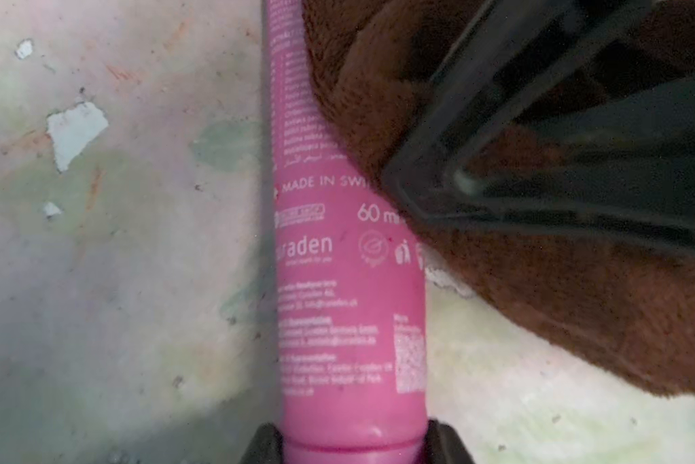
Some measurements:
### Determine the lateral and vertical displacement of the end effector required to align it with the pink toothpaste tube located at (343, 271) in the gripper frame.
2 mm left, 30 mm up

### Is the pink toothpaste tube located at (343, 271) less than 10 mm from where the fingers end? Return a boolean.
false

